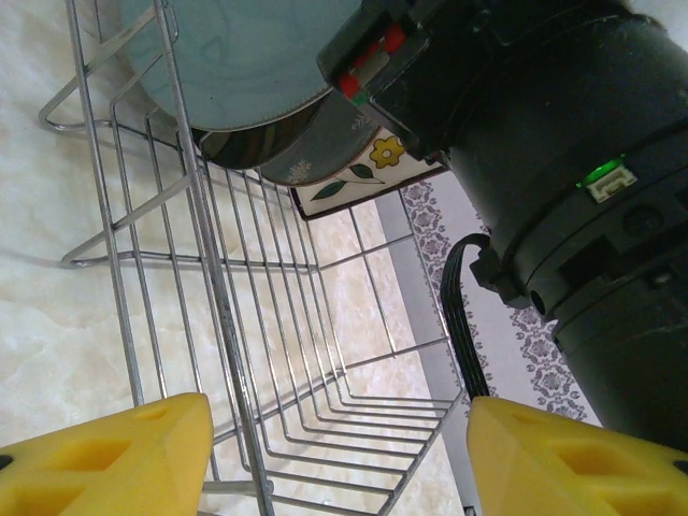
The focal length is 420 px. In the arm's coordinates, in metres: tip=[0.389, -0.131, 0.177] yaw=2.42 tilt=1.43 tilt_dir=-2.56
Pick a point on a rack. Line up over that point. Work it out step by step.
Rack: pixel (270, 356)
Going straight down, the gripper lands at: (340, 415)
Offset right in the picture ≈ 0.159 m (measured parallel to the ground, though from here the point appears left of the landing spot)
Offset up in the picture ≈ 0.156 m
Picture right, in the arm's axes = (cos(yaw), sin(yaw)) = (cos(2.42), sin(2.42)) = (-0.751, 0.661)
Picture up, in the arm's axes = (-sin(yaw), cos(yaw)) = (-0.661, -0.751)
Move = offset right × picture right + offset up × picture up = 0.159 × (-0.751, 0.661) + 0.156 × (-0.661, -0.751) = (-0.223, -0.012) m
Goal = tip + move = (0.389, -0.131) + (-0.223, -0.012) = (0.166, -0.143) m
Distance to move = √((-0.223)² + (-0.012)²) = 0.223 m
Lined up before the move (within 0.02 m)? 0.223 ≥ 0.02, so no
